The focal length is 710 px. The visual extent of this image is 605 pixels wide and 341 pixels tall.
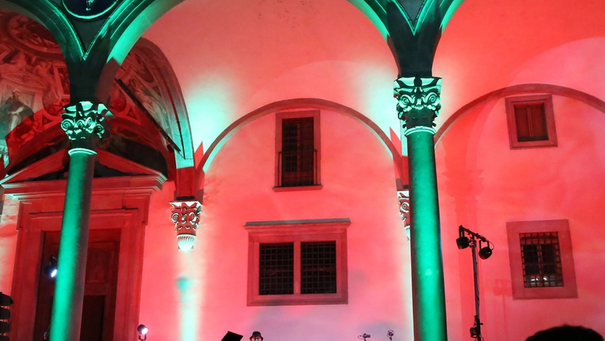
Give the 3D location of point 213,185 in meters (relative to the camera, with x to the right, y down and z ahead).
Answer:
(-1.84, 0.31, 14.58)

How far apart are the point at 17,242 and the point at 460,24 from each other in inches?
392

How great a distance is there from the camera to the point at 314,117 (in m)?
14.7

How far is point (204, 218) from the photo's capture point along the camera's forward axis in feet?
47.1

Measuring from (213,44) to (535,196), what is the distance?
6561 mm

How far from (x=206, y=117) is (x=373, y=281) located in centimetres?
459

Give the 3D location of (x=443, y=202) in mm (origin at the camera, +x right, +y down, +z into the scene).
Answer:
(2674, 613, 13717)

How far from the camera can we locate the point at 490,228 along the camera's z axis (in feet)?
44.3

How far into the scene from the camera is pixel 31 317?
14195 millimetres

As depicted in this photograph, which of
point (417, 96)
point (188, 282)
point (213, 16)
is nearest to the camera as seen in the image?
point (417, 96)

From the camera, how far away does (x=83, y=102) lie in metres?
9.39

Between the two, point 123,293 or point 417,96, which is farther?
point 123,293

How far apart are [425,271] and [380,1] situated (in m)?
3.50

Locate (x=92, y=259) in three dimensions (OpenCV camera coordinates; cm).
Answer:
(-437, 185, 1455)

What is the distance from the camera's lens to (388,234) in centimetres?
1363

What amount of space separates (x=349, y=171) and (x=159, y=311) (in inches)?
184

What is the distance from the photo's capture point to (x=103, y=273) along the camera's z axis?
14428 millimetres

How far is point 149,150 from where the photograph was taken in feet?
48.3

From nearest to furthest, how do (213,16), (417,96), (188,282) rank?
(417,96) → (213,16) → (188,282)

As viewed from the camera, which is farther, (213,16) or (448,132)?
(448,132)

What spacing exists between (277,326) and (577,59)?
733 centimetres

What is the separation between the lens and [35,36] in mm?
12536

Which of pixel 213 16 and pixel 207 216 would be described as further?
pixel 207 216
